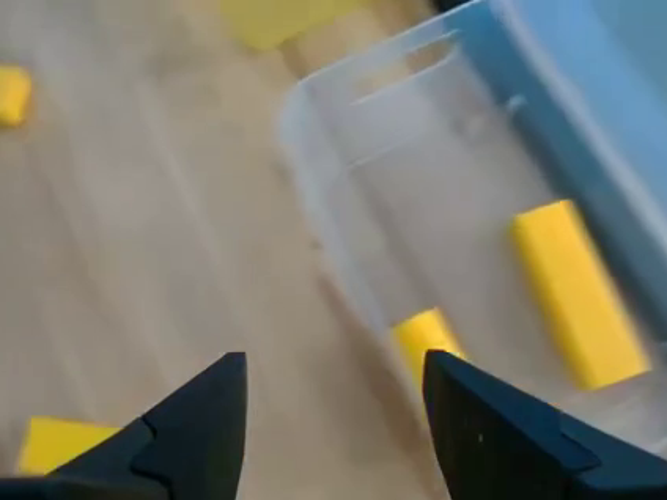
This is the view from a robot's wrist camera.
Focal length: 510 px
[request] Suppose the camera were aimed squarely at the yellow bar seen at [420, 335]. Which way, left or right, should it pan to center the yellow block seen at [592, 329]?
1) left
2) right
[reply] 2
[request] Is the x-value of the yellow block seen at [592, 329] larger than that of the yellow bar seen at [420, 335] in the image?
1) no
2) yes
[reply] 2
